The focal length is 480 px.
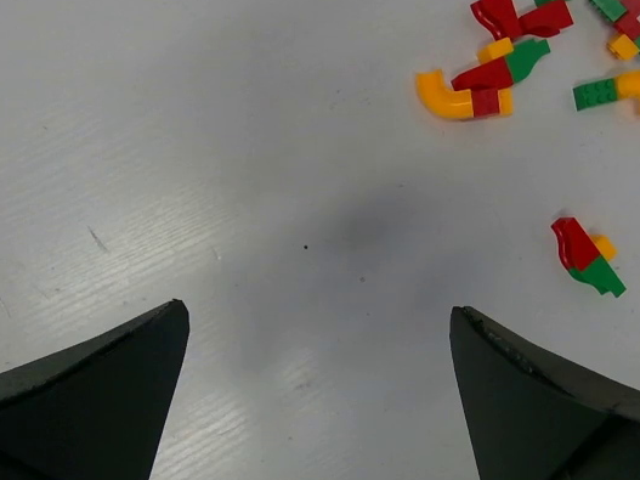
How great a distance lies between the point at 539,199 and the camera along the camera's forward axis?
0.317m

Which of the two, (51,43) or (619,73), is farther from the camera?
(619,73)

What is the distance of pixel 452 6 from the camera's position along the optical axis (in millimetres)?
308

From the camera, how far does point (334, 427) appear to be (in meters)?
0.302

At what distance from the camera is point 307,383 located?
299mm

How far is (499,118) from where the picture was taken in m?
0.313

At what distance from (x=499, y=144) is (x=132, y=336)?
0.272 metres

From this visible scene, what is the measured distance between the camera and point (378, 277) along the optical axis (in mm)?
304

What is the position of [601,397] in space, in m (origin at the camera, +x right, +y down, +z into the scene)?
(0.047, 0.026, 0.076)

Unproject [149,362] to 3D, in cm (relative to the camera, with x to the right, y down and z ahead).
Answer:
(-4.4, 3.2, 12.3)

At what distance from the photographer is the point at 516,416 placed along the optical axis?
9.5 cm

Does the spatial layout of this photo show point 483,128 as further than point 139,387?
Yes

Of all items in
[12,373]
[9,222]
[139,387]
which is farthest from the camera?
[9,222]

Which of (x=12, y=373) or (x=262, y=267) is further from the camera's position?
(x=262, y=267)

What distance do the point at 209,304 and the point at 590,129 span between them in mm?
280

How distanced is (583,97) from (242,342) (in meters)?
0.275

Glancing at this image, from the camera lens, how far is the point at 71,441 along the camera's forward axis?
87 mm

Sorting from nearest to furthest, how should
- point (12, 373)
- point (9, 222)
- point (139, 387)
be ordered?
point (12, 373), point (139, 387), point (9, 222)

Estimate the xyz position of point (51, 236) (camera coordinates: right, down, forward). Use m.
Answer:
(-0.156, -0.002, 0.280)

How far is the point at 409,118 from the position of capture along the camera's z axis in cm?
30.5

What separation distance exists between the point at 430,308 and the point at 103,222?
0.684ft

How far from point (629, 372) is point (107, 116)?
38.7 centimetres

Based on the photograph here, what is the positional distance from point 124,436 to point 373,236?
216 mm
